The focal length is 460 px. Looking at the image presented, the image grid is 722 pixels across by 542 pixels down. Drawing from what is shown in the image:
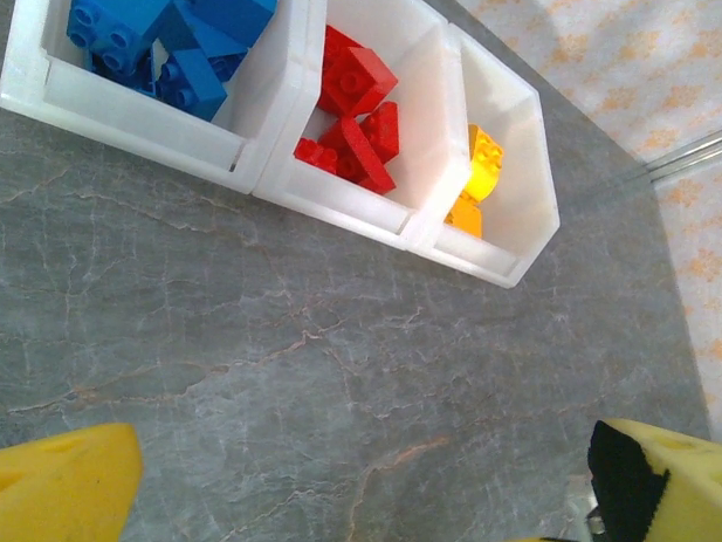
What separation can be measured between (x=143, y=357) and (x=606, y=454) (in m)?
0.21

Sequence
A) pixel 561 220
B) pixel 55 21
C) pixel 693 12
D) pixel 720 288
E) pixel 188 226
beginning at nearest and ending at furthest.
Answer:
pixel 55 21 < pixel 188 226 < pixel 561 220 < pixel 693 12 < pixel 720 288

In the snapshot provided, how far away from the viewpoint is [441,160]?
0.31 meters

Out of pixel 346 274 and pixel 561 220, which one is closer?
pixel 346 274

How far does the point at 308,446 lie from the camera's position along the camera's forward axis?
267 millimetres

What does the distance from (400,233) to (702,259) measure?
2.330ft

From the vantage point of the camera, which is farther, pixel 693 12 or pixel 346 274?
pixel 693 12

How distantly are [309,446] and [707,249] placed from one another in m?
0.80

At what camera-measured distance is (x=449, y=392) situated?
0.35 metres

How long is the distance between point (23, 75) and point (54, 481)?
0.641 ft

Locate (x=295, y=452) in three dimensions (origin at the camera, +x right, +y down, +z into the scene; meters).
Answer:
(-0.037, 0.104, 0.261)

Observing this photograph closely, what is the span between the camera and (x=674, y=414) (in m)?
0.59

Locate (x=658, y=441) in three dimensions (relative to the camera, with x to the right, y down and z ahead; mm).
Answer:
(51, 29, 79)

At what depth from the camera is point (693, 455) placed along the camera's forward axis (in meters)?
0.07

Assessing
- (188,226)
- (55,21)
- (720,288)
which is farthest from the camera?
(720,288)

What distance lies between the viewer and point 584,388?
0.47 m

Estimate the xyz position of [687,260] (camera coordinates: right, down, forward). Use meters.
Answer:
(0.561, -0.018, 0.789)

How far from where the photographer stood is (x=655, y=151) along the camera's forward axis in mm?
833

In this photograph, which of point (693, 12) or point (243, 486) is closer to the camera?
point (243, 486)

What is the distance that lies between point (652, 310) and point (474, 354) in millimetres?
410

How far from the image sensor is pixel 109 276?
229 mm

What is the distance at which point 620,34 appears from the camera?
629 mm

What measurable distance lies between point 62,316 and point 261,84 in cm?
16.1
